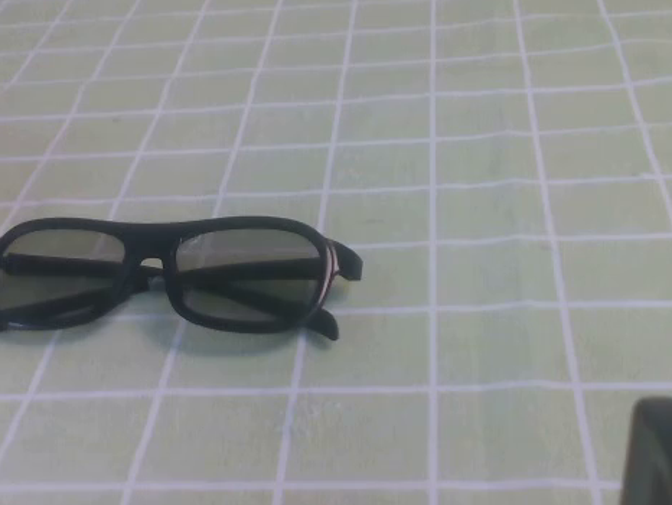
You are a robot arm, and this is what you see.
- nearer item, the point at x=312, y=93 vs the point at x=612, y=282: the point at x=612, y=282
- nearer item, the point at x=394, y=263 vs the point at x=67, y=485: the point at x=67, y=485
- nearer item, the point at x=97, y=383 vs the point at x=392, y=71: the point at x=97, y=383
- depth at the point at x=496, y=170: 15.7 inches
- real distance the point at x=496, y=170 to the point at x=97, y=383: 7.7 inches
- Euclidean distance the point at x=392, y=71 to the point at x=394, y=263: 6.6 inches
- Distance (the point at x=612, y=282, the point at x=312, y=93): 8.5 inches
